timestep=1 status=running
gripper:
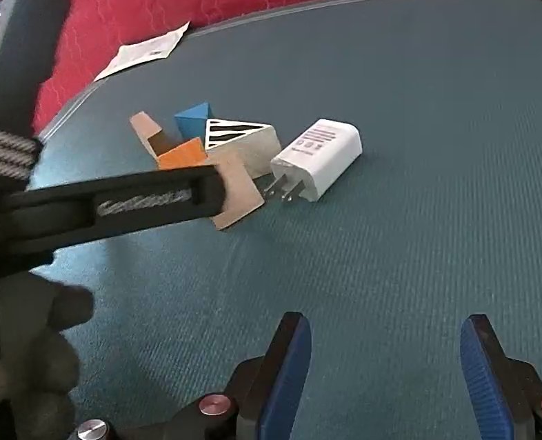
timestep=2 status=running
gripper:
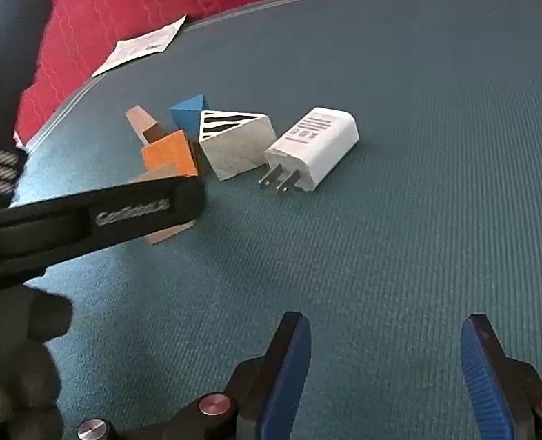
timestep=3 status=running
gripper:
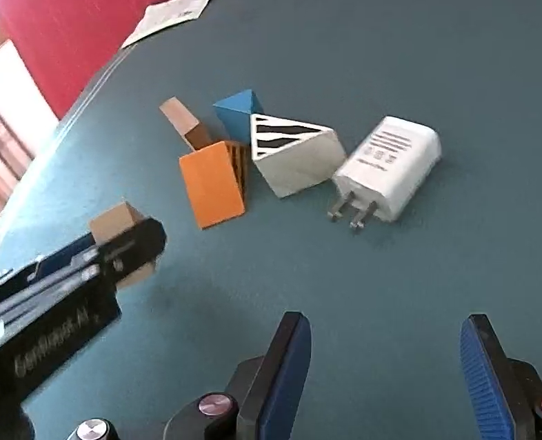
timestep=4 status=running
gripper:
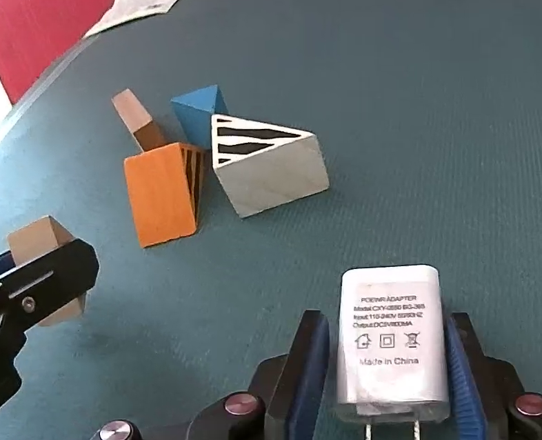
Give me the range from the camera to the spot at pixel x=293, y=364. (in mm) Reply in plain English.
In camera coordinates, the spot at pixel x=293, y=364 has a depth of 97 millimeters.
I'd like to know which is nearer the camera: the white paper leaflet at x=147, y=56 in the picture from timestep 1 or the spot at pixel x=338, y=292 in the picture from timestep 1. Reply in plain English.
In the depth comparison of the white paper leaflet at x=147, y=56 in the picture from timestep 1 and the spot at pixel x=338, y=292 in the picture from timestep 1, the closer one is the spot at pixel x=338, y=292 in the picture from timestep 1.
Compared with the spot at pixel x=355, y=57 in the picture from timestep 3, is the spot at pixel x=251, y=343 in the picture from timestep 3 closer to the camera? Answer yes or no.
Yes.
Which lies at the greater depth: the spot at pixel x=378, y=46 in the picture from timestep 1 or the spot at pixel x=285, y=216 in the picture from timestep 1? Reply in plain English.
Between the spot at pixel x=378, y=46 in the picture from timestep 1 and the spot at pixel x=285, y=216 in the picture from timestep 1, the object deeper in the scene is the spot at pixel x=378, y=46 in the picture from timestep 1.
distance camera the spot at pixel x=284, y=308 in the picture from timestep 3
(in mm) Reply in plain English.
Along the camera's viewing axis, the spot at pixel x=284, y=308 in the picture from timestep 3 is 184 millimeters out.
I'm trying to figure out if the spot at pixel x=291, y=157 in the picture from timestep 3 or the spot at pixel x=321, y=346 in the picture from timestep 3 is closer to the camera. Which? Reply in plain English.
Between the spot at pixel x=291, y=157 in the picture from timestep 3 and the spot at pixel x=321, y=346 in the picture from timestep 3, the one closer to the camera is the spot at pixel x=321, y=346 in the picture from timestep 3.
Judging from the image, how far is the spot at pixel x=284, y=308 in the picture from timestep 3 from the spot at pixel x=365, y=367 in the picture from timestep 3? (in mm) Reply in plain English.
As the crow flies, the spot at pixel x=284, y=308 in the picture from timestep 3 to the spot at pixel x=365, y=367 in the picture from timestep 3 is 47 millimeters.
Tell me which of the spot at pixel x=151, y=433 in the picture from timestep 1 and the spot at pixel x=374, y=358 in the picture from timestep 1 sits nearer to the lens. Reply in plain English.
Weighing the spot at pixel x=151, y=433 in the picture from timestep 1 against the spot at pixel x=374, y=358 in the picture from timestep 1 for camera distance, the nearer is the spot at pixel x=151, y=433 in the picture from timestep 1.
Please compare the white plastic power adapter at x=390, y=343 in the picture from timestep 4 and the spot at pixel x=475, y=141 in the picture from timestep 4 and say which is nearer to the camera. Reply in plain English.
Measured from the camera, the closer of the white plastic power adapter at x=390, y=343 in the picture from timestep 4 and the spot at pixel x=475, y=141 in the picture from timestep 4 is the white plastic power adapter at x=390, y=343 in the picture from timestep 4.
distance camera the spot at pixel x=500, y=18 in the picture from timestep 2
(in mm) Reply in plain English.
The z-distance from the camera to the spot at pixel x=500, y=18 in the picture from timestep 2 is 299 millimeters.
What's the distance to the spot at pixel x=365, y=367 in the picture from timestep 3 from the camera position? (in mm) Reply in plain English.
The z-distance from the camera to the spot at pixel x=365, y=367 in the picture from timestep 3 is 151 millimeters.
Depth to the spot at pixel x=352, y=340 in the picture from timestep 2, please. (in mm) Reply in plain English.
The spot at pixel x=352, y=340 in the picture from timestep 2 lies at roughly 150 millimeters from the camera.
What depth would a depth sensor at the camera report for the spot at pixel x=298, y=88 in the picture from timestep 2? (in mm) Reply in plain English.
The spot at pixel x=298, y=88 in the picture from timestep 2 is at a depth of 312 millimeters.
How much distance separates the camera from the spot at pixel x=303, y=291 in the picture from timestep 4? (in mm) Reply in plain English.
In camera coordinates, the spot at pixel x=303, y=291 in the picture from timestep 4 has a depth of 152 millimeters.
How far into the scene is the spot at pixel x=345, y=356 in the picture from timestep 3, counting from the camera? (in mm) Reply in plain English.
From the lens, the spot at pixel x=345, y=356 in the picture from timestep 3 is about 158 millimeters away.
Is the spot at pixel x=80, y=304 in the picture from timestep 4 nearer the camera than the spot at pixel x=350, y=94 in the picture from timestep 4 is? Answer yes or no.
Yes.
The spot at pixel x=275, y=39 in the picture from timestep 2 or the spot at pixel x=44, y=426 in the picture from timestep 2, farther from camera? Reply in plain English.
Measured from the camera, the farther of the spot at pixel x=275, y=39 in the picture from timestep 2 and the spot at pixel x=44, y=426 in the picture from timestep 2 is the spot at pixel x=275, y=39 in the picture from timestep 2.
